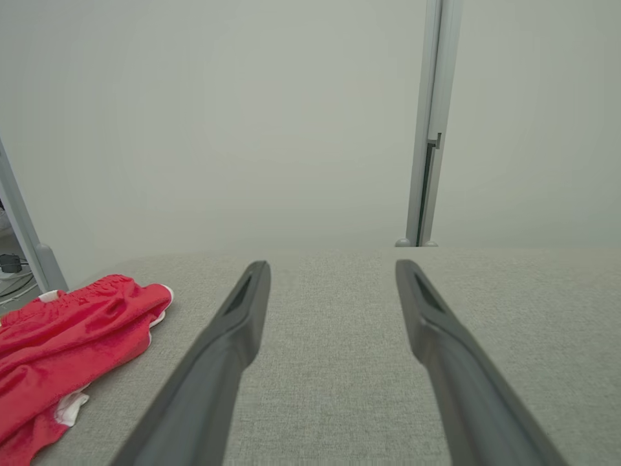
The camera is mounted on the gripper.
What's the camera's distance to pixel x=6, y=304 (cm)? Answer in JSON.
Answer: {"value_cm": 117.9}
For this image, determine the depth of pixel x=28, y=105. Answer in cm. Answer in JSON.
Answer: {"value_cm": 76.3}
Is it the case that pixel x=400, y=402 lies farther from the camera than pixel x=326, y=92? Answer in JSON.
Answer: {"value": false}
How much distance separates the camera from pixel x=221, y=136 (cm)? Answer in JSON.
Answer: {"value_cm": 75.8}
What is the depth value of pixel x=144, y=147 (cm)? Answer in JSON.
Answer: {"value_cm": 78.2}
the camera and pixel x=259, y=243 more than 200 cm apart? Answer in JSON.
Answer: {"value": false}
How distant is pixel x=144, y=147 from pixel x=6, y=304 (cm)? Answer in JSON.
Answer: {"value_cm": 92.6}
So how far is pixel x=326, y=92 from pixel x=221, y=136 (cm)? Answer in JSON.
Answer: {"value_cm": 26.0}
